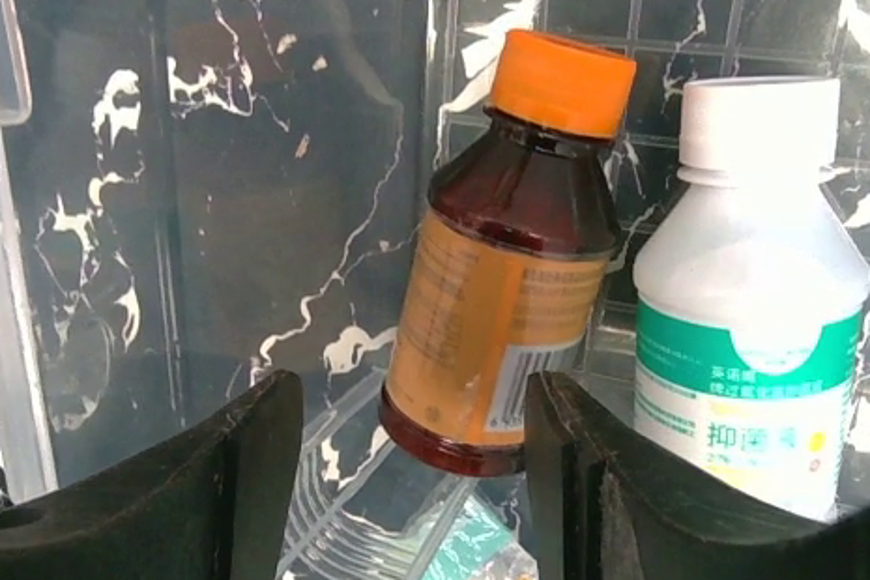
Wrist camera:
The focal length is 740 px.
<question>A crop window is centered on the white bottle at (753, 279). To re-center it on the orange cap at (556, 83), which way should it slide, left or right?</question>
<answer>left</answer>
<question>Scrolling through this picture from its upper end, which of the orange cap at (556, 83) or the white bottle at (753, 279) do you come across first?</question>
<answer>the orange cap</answer>
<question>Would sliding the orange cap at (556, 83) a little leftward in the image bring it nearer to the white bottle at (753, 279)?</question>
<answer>no</answer>
